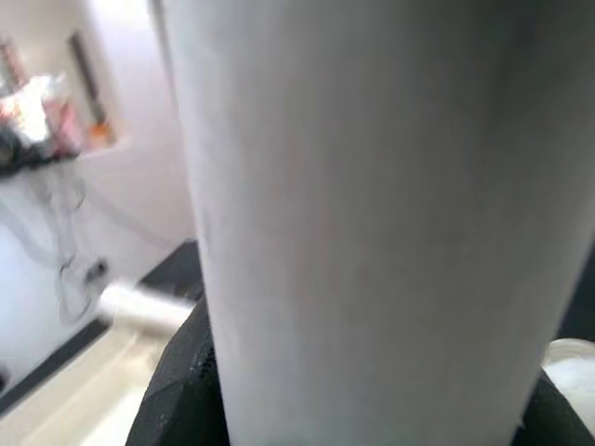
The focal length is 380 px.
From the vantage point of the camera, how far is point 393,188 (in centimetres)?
4.5

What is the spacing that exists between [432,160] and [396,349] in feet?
0.088

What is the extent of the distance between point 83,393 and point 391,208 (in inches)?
17.82

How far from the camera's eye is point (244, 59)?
1.74 inches

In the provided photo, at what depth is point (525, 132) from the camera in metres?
0.043

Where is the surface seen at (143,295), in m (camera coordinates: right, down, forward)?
(-0.192, 0.097, 0.469)

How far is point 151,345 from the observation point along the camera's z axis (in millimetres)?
413

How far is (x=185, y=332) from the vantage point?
7.2 cm

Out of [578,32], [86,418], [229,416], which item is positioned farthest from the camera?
[86,418]

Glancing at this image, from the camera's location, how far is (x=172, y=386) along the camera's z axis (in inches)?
2.50

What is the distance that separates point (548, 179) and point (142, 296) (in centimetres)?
48.6

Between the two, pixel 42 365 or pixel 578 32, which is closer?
pixel 578 32

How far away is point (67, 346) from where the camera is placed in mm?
499

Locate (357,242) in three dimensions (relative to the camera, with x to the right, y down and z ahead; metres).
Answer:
(0.008, 0.003, 0.048)

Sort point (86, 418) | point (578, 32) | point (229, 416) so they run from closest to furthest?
point (578, 32), point (229, 416), point (86, 418)

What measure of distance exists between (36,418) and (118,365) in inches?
3.15

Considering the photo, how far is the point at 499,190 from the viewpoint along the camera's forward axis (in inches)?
1.74

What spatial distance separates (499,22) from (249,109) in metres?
0.029

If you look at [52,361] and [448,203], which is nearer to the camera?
[448,203]

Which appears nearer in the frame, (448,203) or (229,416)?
(448,203)

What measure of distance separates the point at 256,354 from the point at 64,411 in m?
0.421

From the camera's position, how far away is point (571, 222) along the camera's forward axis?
48mm

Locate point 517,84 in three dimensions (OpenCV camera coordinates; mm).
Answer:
(24, -15, 41)
